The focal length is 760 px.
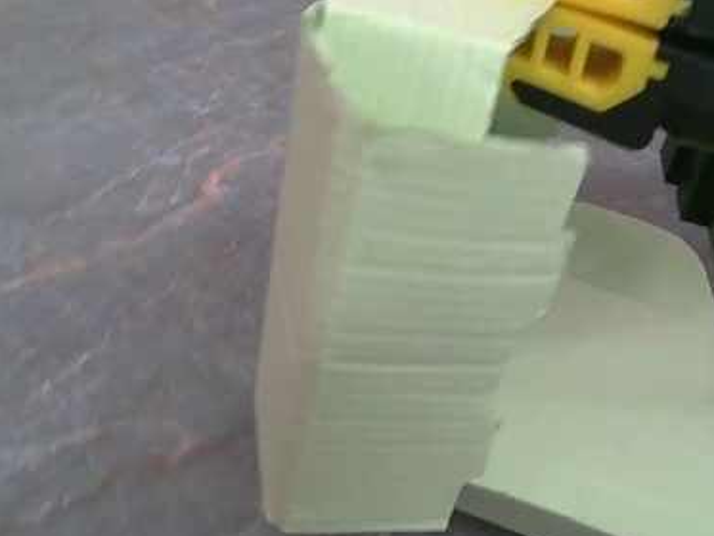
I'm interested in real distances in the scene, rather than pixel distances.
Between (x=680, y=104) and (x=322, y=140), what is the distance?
97mm

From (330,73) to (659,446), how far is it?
0.166m

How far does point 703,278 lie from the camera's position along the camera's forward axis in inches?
11.82

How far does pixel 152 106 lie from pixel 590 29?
10.46 inches

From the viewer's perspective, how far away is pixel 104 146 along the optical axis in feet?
1.189

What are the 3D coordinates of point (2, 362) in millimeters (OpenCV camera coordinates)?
(-119, 32, 260)

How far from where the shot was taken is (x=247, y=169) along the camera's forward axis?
355 mm

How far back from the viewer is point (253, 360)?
26.7cm

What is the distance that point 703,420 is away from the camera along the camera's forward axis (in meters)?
0.239

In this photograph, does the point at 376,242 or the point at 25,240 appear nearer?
the point at 376,242

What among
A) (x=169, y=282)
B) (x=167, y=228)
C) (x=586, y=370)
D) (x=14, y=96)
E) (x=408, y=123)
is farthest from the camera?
(x=14, y=96)

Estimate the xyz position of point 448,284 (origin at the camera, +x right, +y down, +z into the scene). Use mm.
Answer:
(15, 3, 124)

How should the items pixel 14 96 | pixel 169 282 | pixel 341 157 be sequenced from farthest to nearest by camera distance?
pixel 14 96 → pixel 169 282 → pixel 341 157

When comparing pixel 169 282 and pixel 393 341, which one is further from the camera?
pixel 169 282

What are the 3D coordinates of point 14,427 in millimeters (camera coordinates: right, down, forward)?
(-107, 50, 240)

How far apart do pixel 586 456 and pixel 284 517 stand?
10.9cm

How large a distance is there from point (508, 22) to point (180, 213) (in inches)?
8.07

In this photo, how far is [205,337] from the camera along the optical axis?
274 millimetres

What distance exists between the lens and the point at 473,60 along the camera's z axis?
0.450ft

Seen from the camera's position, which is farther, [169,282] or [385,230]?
[169,282]

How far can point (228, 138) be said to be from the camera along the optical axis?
374 mm

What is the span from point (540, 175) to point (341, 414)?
55mm

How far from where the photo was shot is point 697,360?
0.262 metres
